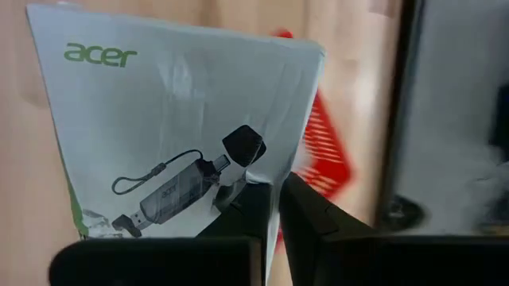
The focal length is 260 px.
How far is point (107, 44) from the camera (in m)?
0.094
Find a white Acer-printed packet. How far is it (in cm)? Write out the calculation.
Location: (183, 136)
Edge pixels: (49, 102), (292, 162)
Size in the image = √((292 − 49)² + (162 − 102)²) = 250 px
Real size ≈ 9.6 cm
Distance from the camera = focal length × real size ÷ size in the image = 260 × 9.6 ÷ 250 = 10.0 cm
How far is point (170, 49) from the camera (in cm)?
9.4
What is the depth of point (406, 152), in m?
0.325
